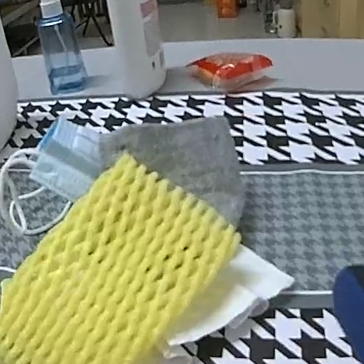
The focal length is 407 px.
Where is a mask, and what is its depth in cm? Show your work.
Location: (59, 164)
Opposite edges: (52, 191), (86, 127)
Span in the image = √((86 - 52)² + (191 - 127)²) = 72 px
Physical span ≈ 4.0 cm
Distance from the camera = focal length × physical span / span in the image = 407 × 4.0 / 72 = 22.6 cm
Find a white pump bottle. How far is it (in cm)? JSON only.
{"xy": [132, 18], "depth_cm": 36.0}
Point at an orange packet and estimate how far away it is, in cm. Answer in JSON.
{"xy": [231, 68], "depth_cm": 38.3}
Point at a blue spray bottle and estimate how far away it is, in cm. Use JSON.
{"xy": [59, 38], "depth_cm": 41.5}
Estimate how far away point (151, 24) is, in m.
0.373
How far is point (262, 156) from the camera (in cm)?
29.8
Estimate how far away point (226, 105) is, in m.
0.371
